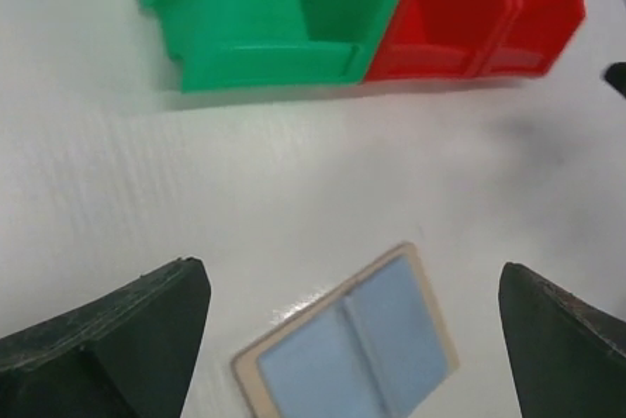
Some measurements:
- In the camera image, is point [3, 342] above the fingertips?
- No.
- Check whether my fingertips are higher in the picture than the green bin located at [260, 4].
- No.
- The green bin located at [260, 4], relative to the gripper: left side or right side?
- Left.
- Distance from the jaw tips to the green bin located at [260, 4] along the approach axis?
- Roughly 8.9 inches.
